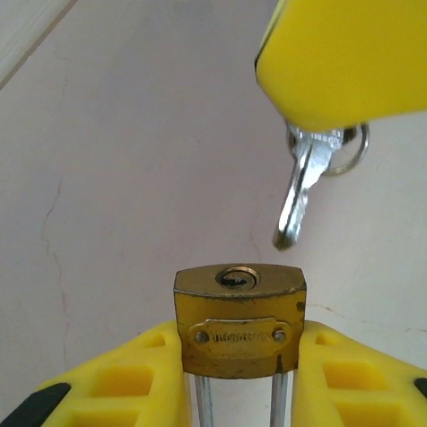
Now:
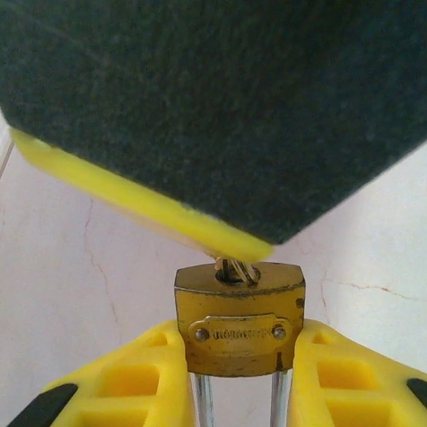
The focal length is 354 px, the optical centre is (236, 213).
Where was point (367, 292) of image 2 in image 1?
[313, 310]
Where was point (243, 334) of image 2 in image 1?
moved
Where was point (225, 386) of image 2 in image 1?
hidden
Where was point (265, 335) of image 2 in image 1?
moved
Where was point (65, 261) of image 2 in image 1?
[15, 246]
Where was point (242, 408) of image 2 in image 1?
hidden
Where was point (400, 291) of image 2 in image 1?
[339, 311]
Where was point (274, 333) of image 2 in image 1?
moved
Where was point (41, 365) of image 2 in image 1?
out of view
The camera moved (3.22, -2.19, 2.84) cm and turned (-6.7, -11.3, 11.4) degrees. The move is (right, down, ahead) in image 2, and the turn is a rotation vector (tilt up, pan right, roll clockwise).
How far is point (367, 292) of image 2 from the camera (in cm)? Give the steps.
In image 1: (313, 310)
Lens distortion: small
With the camera's turn undone = (313, 310) rotated by (6.7, 11.3, -11.4) degrees = (402, 247)
Parallax in y = 247 - 292 = -45 px
Pixels from centre = 247 - 213 = 34 px
Depth = (focal length * move down - pixels from centre * move ahead) / parallax = (354 * (-2.19) - 34 * 2.84) / (-45) = (-775.26 - 96.56) / (-45) = -871.82 / (-45) = 19.4 cm
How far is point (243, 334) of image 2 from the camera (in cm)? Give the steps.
In image 1: it moved, so can't triangulate
Depth ≈ 8.1 cm
